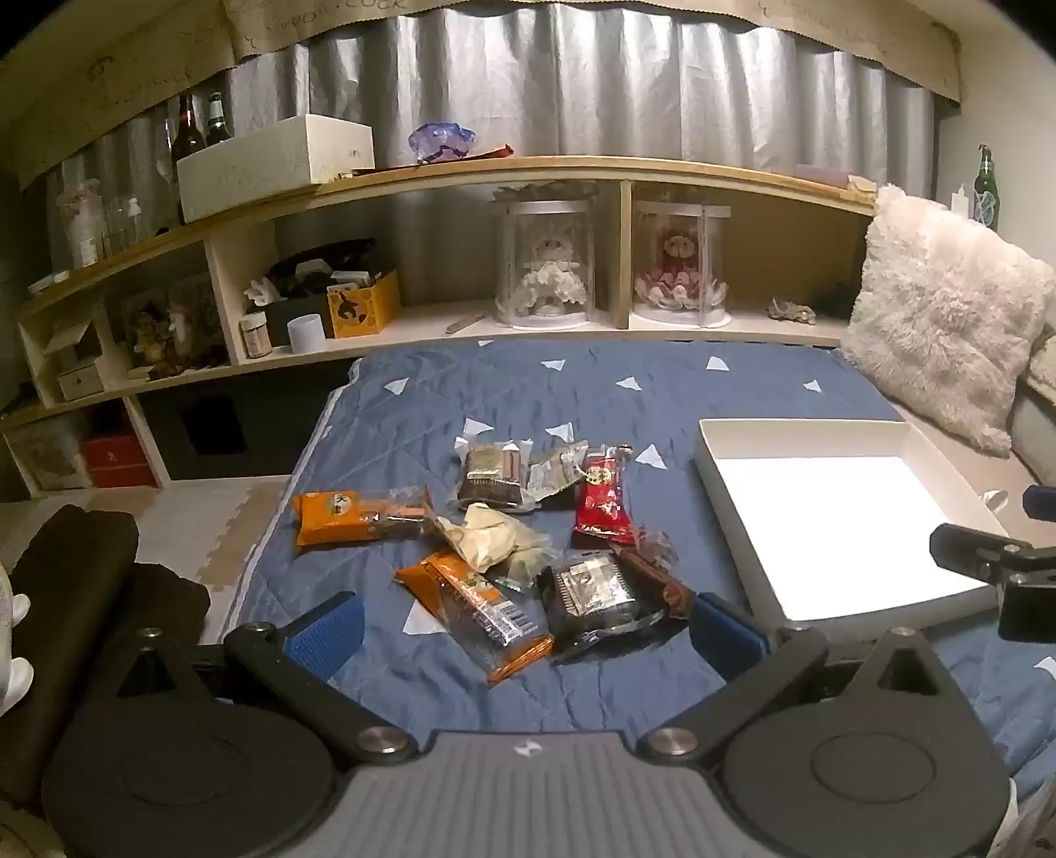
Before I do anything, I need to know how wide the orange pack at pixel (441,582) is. 0.049 meters.
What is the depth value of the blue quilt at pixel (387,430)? 0.576 meters.
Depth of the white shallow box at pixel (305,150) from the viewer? 0.563 meters.
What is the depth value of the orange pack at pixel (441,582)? 0.369 meters.
